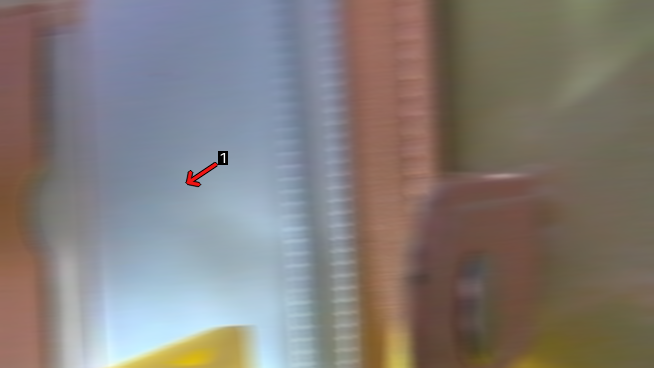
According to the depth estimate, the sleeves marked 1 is 11 cm from the camera.
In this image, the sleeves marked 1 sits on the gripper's left.
